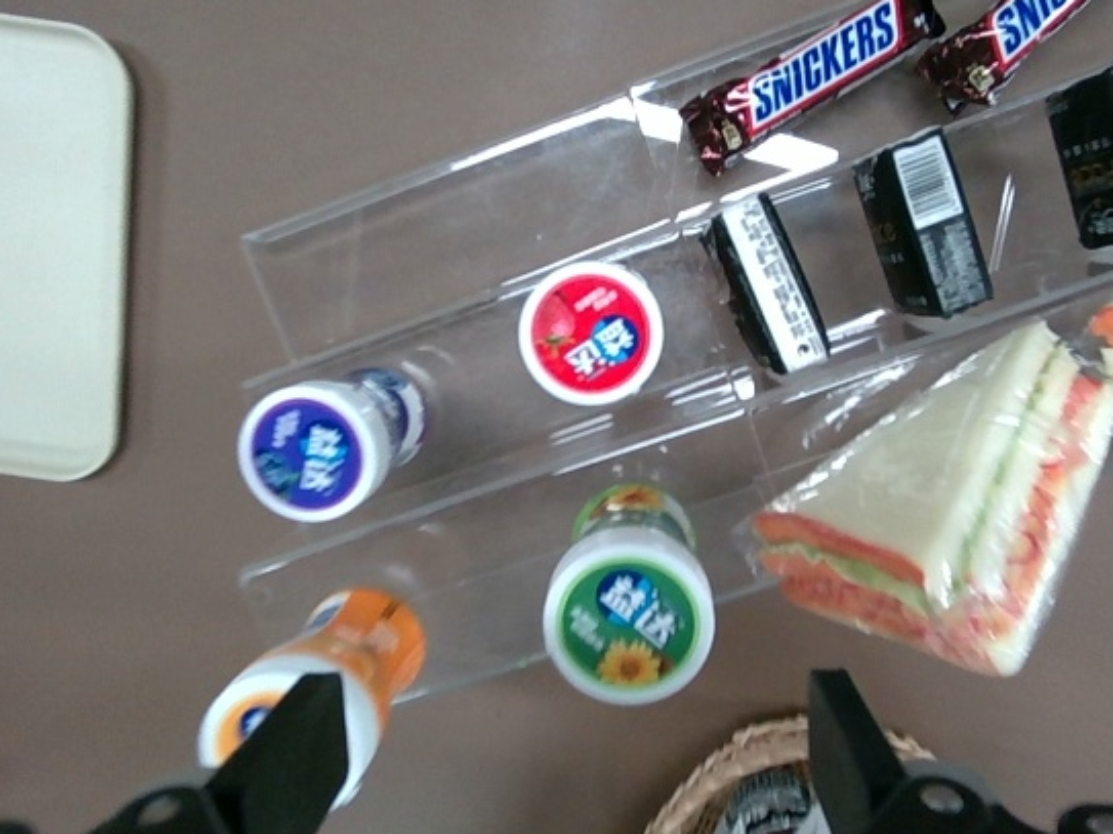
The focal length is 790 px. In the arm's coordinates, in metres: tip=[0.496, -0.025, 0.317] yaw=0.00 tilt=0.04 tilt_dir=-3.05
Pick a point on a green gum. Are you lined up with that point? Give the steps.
Green gum: pixel (630, 605)
Spot straight below the gripper: (619, 530)
Offset right in the picture ~ 0.003 m
Offset up in the picture ~ -0.022 m
Picture right, in the arm's axes = (cos(yaw), sin(yaw)) = (cos(0.00), sin(0.00)) = (1.000, 0.000)
Picture up, in the arm's axes = (-sin(yaw), cos(yaw)) = (0.000, 1.000)
Move = offset right * picture right + offset up * picture up = 0.003 * (1.000, 0.000) + (-0.022) * (0.000, 1.000) = (0.003, -0.022) m
Target = tip + move = (0.496, -0.025) + (0.003, -0.022) = (0.499, -0.047) m
Distance to move = sqrt(0.003**2 + (-0.022)**2) = 0.022 m
Lined up (within 0.02 m)? 0.022 >= 0.02, so no
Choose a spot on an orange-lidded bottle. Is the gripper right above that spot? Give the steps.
Orange-lidded bottle: pixel (372, 640)
Spot straight below the gripper: (619, 530)
Offset right in the picture ~ -0.100 m
Offset up in the picture ~ -0.054 m
Picture right, in the arm's axes = (cos(yaw), sin(yaw)) = (cos(0.00), sin(0.00)) = (1.000, 0.000)
Picture up, in the arm's axes = (-sin(yaw), cos(yaw)) = (0.000, 1.000)
Move = offset right * picture right + offset up * picture up = -0.100 * (1.000, 0.000) + (-0.054) * (0.000, 1.000) = (-0.100, -0.054) m
Target = tip + move = (0.496, -0.025) + (-0.100, -0.054) = (0.396, -0.079) m
Distance to move = sqrt((-0.100)**2 + (-0.054)**2) = 0.114 m
Lined up (within 0.02 m)? 0.114 >= 0.02, so no
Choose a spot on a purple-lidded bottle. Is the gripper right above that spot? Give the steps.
Purple-lidded bottle: pixel (318, 449)
Spot straight below the gripper: (619, 530)
Offset right in the picture ~ -0.121 m
Offset up in the picture ~ 0.018 m
Picture right, in the arm's axes = (cos(yaw), sin(yaw)) = (cos(0.00), sin(0.00)) = (1.000, 0.000)
Picture up, in the arm's axes = (-sin(yaw), cos(yaw)) = (0.000, 1.000)
Move = offset right * picture right + offset up * picture up = -0.121 * (1.000, 0.000) + 0.018 * (0.000, 1.000) = (-0.121, 0.018) m
Target = tip + move = (0.496, -0.025) + (-0.121, 0.018) = (0.375, -0.007) m
Distance to move = sqrt((-0.121)**2 + 0.018**2) = 0.122 m
Lined up (within 0.02 m)? 0.122 >= 0.02, so no
